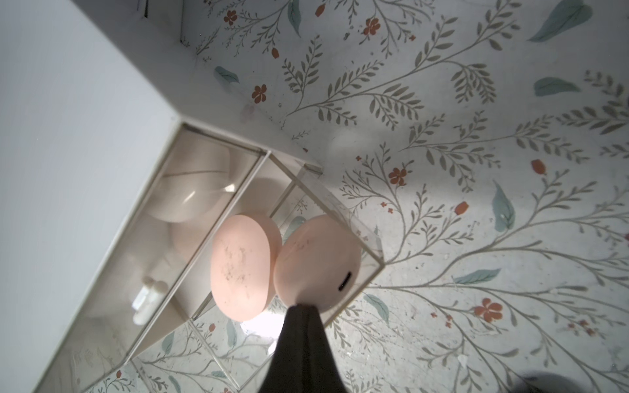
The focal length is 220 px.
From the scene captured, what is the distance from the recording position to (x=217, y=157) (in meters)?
0.08

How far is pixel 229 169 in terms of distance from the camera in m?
0.09

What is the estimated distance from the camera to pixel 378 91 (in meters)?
0.18

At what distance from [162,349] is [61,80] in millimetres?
288

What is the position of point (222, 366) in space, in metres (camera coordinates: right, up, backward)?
(-0.086, -0.169, -0.228)

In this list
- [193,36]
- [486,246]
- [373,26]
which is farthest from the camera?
[193,36]

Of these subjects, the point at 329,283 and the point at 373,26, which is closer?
the point at 329,283

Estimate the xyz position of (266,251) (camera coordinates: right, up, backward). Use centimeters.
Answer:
(-2.1, -3.1, -12.3)

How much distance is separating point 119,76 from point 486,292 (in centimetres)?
22.5

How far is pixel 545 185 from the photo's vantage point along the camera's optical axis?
5.68 inches

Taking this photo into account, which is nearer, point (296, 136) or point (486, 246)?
point (486, 246)

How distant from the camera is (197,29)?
0.23 meters

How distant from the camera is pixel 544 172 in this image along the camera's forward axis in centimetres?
14.4

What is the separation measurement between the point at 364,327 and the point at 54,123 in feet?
0.70

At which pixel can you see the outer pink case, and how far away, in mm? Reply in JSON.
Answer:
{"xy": [316, 258], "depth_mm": 105}

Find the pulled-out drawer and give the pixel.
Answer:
(343, 213)

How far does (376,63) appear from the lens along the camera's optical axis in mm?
177

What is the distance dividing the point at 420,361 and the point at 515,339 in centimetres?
6.4

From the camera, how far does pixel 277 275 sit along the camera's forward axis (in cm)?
11.3
